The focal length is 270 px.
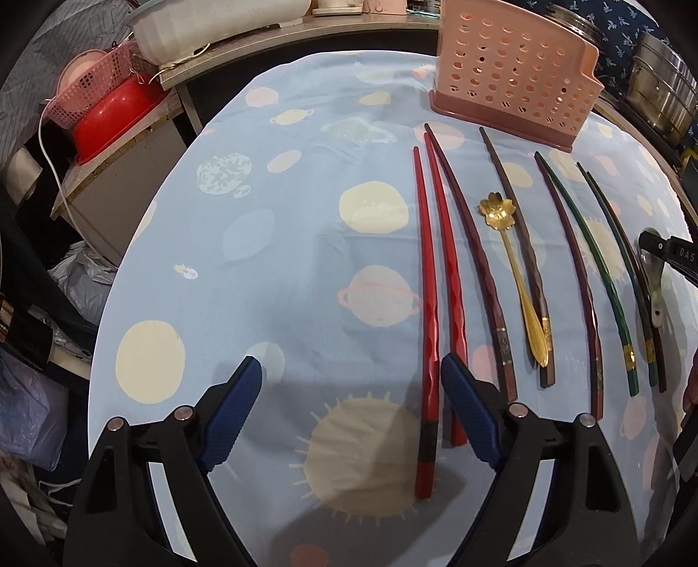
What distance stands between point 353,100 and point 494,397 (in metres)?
0.287

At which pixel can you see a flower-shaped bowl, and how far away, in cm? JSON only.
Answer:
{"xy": [512, 265], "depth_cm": 14.7}

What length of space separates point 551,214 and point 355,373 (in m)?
0.191

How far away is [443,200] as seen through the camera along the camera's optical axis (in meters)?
0.171

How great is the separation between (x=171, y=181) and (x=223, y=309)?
148mm

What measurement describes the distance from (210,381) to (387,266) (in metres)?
0.118

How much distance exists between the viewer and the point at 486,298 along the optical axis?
13.9 centimetres

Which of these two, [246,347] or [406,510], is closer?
[406,510]

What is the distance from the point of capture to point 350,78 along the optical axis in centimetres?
26.1

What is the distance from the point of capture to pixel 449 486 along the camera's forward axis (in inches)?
3.71

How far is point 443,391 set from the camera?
0.385ft

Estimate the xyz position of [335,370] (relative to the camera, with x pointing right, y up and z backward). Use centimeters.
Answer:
(-0.7, -4.2, -12.6)

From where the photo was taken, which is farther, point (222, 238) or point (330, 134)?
point (330, 134)

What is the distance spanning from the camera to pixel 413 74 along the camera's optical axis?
25.8 cm

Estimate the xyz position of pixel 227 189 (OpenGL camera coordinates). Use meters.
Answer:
(-0.096, 0.075, -0.189)

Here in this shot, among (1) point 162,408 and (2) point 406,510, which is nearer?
(2) point 406,510

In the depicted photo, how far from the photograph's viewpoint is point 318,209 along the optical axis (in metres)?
0.172

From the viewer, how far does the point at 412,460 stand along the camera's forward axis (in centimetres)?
10.3
